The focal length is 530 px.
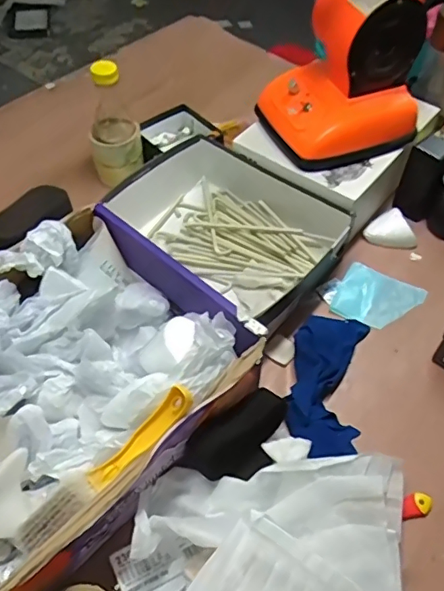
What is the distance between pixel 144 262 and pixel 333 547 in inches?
15.84

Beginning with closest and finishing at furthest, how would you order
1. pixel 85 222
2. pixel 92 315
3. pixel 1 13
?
1. pixel 92 315
2. pixel 85 222
3. pixel 1 13

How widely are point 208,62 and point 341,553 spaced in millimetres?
954

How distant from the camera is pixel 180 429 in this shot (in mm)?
534

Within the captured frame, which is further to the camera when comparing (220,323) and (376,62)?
(376,62)

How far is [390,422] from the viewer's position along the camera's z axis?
667 mm

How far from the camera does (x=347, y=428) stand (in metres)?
0.66

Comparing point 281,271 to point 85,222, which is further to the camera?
point 281,271

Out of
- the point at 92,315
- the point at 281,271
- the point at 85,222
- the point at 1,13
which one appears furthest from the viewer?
the point at 1,13

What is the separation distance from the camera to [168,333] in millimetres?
581

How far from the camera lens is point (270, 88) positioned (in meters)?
0.81

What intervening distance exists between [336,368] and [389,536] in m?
0.23

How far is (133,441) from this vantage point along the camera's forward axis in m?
0.54

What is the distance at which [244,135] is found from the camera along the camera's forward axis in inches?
32.89

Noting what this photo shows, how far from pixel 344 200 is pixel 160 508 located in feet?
1.59

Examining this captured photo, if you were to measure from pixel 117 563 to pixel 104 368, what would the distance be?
20.8cm

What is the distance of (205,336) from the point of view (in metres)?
0.56

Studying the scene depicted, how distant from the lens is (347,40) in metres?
0.72

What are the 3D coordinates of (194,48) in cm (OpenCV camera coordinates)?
(-5.4, -50.0, 110.4)

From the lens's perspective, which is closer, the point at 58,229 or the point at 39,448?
the point at 39,448

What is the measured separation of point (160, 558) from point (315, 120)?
62.8 cm

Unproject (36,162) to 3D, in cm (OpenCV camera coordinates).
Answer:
(-31.3, -22.4, 91.8)

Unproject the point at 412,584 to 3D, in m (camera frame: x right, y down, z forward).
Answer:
(0.210, 0.320, 0.556)
